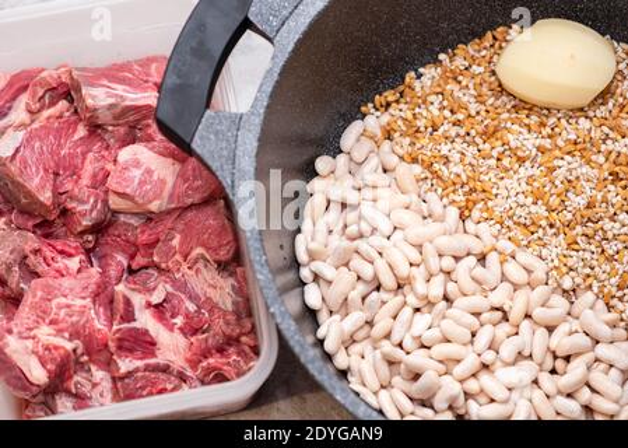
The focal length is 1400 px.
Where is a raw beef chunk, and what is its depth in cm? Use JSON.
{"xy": [179, 331], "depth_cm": 74.3}
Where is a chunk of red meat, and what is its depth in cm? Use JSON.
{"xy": [160, 179], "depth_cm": 74.2}
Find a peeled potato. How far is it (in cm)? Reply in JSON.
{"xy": [557, 65], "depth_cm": 71.6}
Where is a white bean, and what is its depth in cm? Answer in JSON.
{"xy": [340, 289], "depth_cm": 70.4}
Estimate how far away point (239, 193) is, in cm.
65.7
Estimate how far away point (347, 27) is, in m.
0.721
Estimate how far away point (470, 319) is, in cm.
69.6
